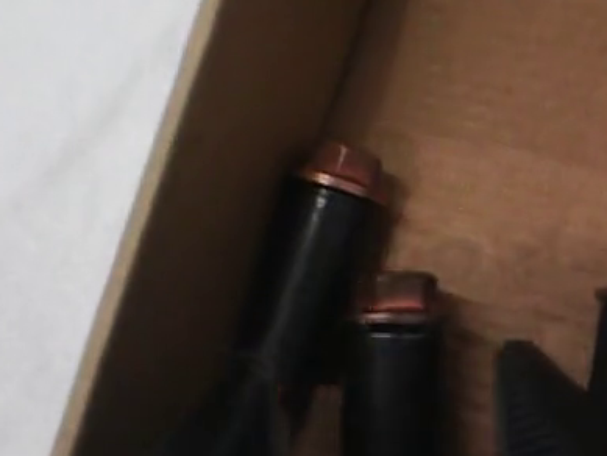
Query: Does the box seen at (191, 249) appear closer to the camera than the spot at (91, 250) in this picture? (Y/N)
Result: Y
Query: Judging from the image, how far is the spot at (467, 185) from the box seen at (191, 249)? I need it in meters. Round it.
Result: It's about 0.06 m.
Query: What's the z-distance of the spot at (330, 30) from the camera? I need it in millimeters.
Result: About 151 mm from the camera.
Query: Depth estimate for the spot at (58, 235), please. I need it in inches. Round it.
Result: Somewhere near 8 in.
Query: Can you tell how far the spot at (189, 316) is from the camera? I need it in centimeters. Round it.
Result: 13 cm from the camera.
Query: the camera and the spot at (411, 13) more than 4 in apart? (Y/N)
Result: Y
